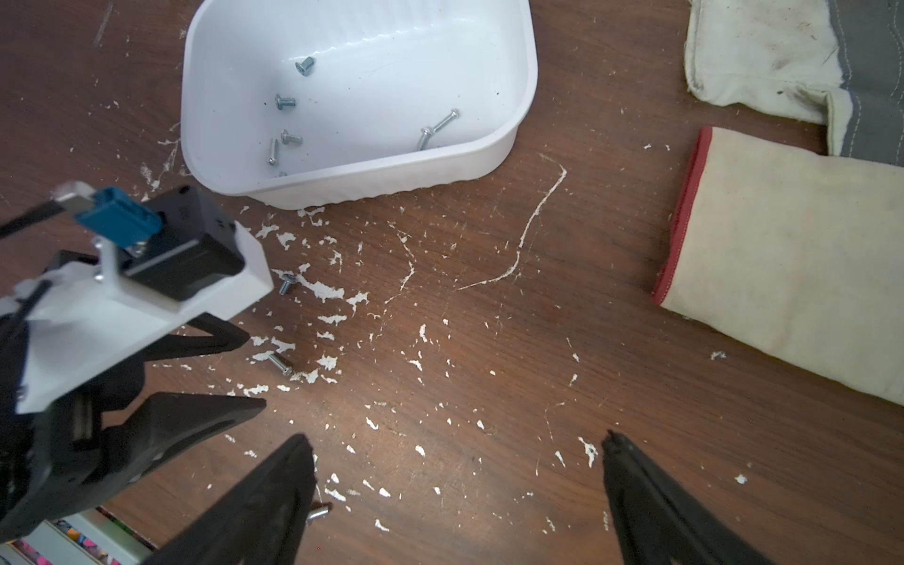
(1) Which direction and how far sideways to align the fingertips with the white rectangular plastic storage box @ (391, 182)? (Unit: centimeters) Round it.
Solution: 5 cm to the left.
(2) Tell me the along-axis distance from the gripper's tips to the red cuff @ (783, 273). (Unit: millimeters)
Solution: 118 mm.
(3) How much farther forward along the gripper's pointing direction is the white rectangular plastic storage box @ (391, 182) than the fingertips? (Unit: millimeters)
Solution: 169 mm.
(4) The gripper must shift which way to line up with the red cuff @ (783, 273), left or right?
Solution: Right.
